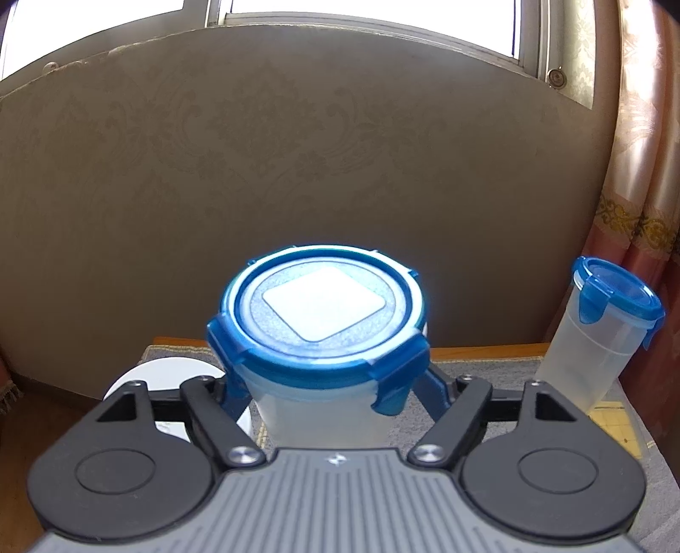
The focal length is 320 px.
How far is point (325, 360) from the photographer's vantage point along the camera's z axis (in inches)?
3.50

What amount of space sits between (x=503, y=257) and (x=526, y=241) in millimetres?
56

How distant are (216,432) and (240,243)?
0.444 meters

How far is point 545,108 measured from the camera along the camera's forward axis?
386 mm

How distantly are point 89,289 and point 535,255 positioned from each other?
0.884m

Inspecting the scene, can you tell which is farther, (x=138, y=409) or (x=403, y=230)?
(x=403, y=230)

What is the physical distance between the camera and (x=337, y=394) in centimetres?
9.3

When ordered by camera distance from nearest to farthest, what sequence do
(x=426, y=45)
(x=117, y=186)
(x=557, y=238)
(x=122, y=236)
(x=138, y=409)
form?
(x=138, y=409) < (x=426, y=45) < (x=117, y=186) < (x=122, y=236) < (x=557, y=238)

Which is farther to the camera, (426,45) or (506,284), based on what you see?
(506,284)

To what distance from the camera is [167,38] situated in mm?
305

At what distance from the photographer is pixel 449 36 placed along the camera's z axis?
1.487 ft

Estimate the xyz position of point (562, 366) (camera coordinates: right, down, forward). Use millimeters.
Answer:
(160, 56, 178)

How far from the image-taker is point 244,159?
418mm

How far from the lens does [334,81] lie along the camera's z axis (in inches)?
14.59

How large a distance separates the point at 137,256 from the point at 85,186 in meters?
0.165

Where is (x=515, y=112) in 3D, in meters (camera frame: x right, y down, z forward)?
(0.289, -0.281, 0.394)

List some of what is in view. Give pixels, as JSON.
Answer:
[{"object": "blue-lidded container", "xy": [319, 336]}]

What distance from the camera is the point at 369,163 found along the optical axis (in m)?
0.435
